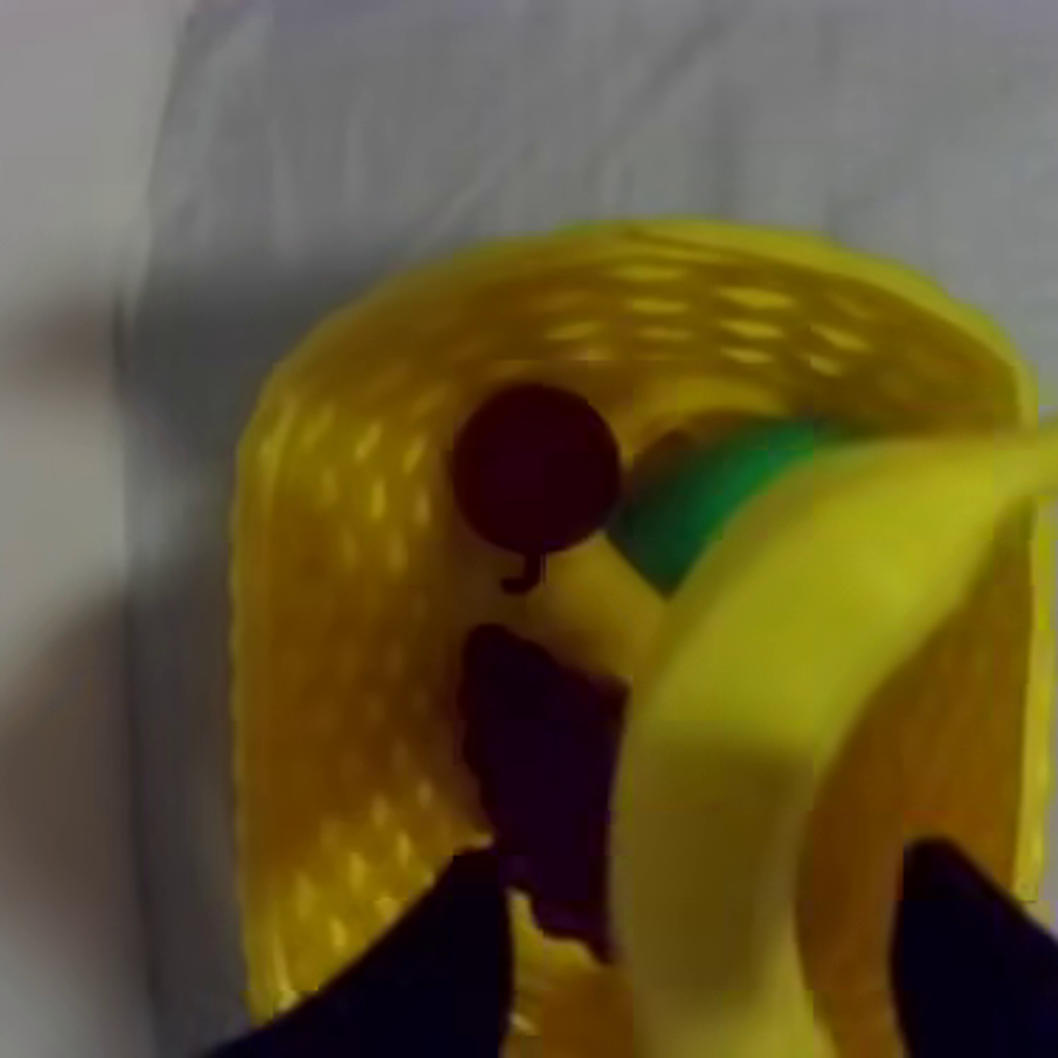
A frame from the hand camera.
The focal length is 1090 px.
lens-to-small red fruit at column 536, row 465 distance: 12 inches
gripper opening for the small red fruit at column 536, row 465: 2 inches
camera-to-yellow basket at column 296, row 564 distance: 11 inches
